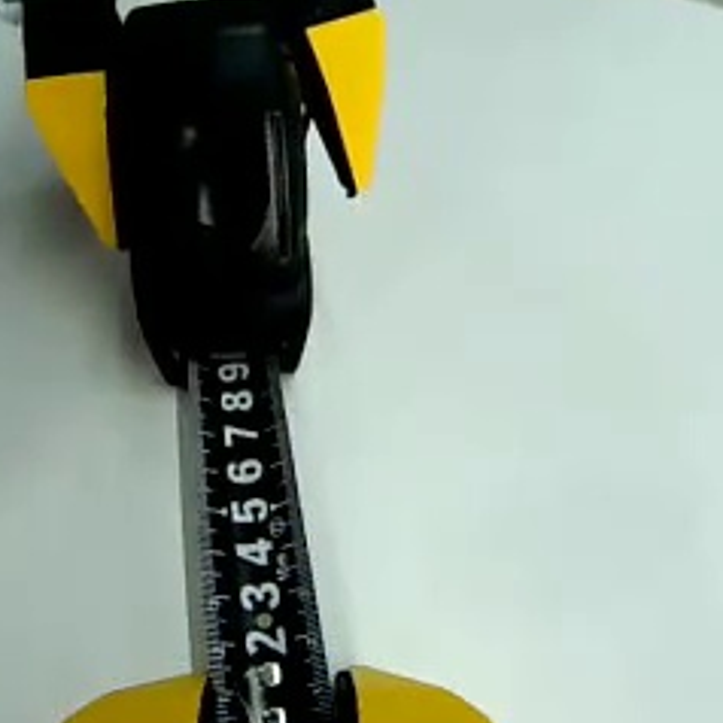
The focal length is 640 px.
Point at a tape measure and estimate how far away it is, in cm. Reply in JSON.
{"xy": [265, 663], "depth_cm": 11.5}
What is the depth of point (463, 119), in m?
0.27
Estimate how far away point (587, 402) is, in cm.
17.6
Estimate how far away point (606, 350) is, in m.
0.19
